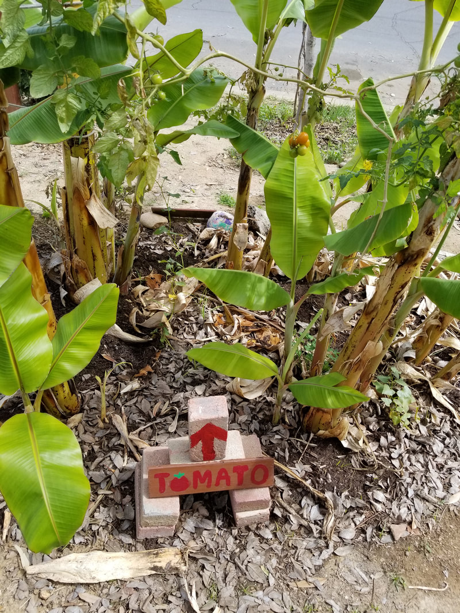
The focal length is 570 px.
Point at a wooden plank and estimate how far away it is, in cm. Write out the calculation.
Position in the image: (210, 477)
Edge pixels: (148, 482), (272, 470)
Span in the image = √((272 - 148)² + (482 - 470)²) = 125 px
True span ≈ 37.3 cm
Depth = focal length · true span / span in the image = 570 · 37.3 / 125 = 170.1 cm
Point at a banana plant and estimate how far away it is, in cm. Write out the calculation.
Position in the image: (263, 293)
Edge pixels: (273, 421), (287, 139)
Span in the image = √((287 - 273)² + (421 - 139)²) = 282 px
True span ≈ 84.4 cm
Depth = focal length · true span / span in the image = 570 · 84.4 / 282 = 170.6 cm
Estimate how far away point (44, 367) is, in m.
1.554
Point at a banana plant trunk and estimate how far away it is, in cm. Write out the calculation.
Position in the image: (245, 185)
Edge pixels: (233, 268), (257, 78)
Span in the image = √((257 - 233)² + (268 - 78)²) = 192 px
True span ≈ 75.7 cm
Depth = focal length · true span / span in the image = 570 · 75.7 / 192 = 224.7 cm
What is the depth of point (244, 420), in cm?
205.4
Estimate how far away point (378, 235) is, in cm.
150.8
